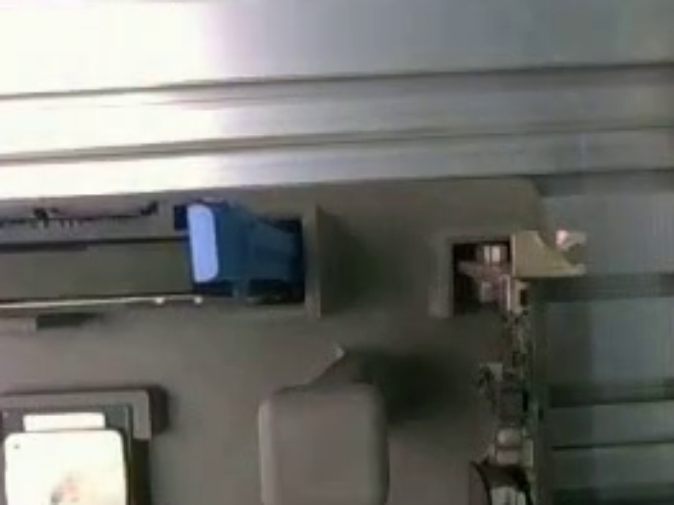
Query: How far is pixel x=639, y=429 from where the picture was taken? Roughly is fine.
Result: 0.37 m.
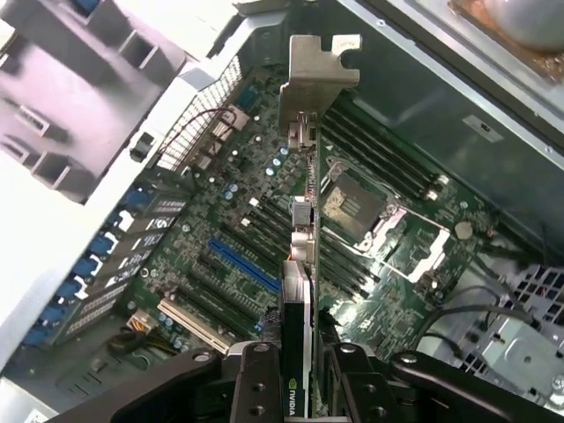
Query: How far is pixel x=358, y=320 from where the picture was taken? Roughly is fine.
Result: 0.37 m.
